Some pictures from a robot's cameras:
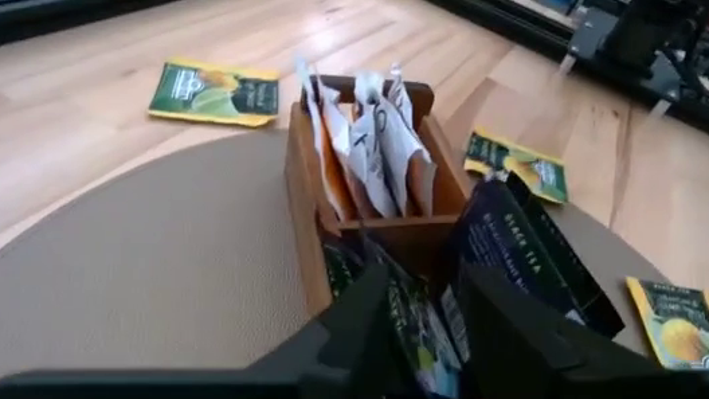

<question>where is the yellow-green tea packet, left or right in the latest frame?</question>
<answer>Right.</answer>
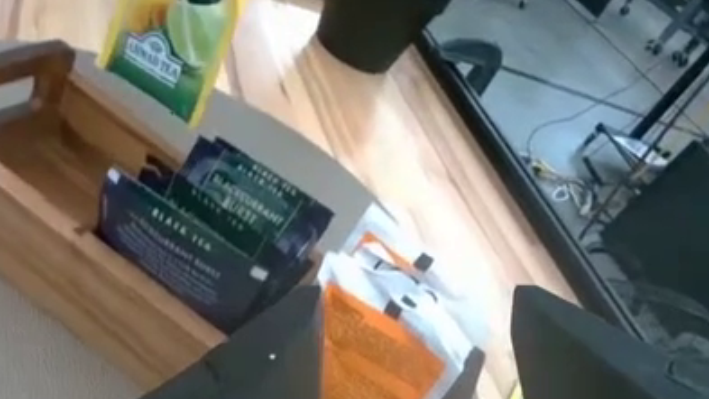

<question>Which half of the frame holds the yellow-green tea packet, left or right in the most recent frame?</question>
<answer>Left.</answer>
